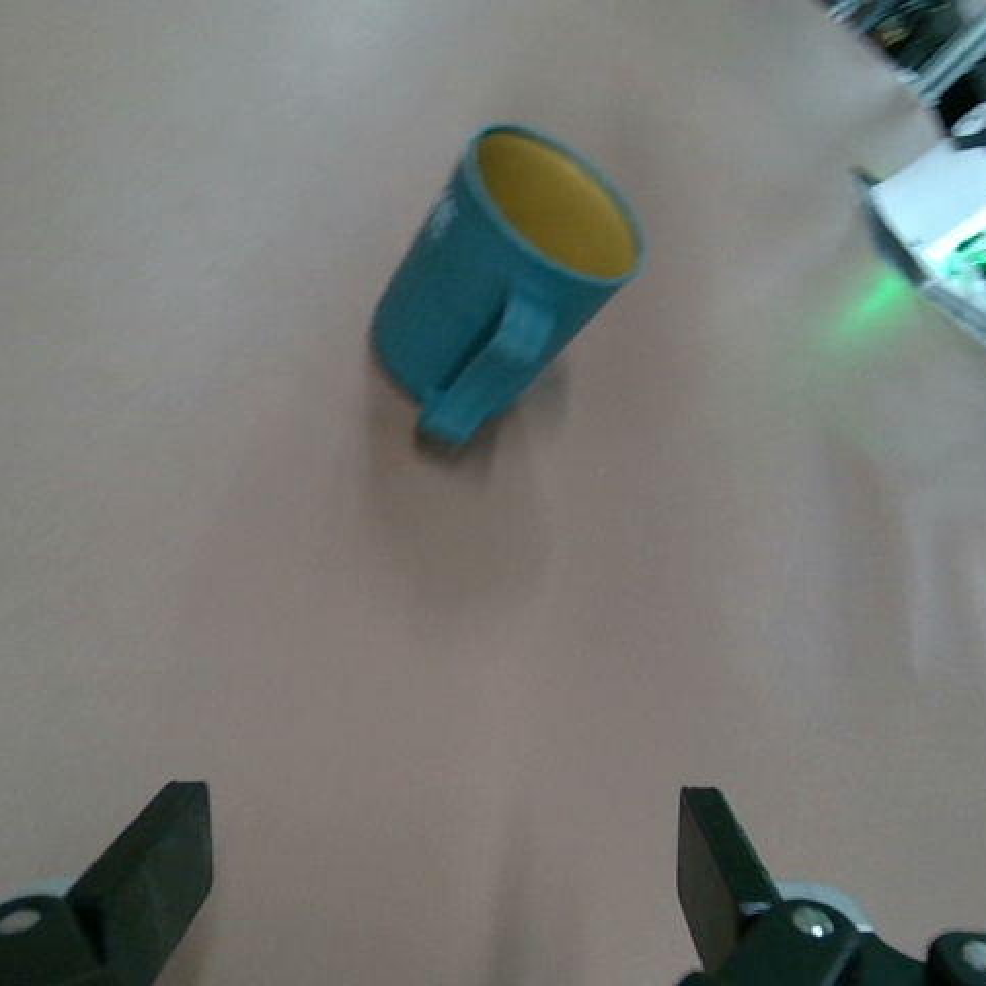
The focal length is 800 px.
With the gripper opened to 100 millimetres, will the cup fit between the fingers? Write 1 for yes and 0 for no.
1
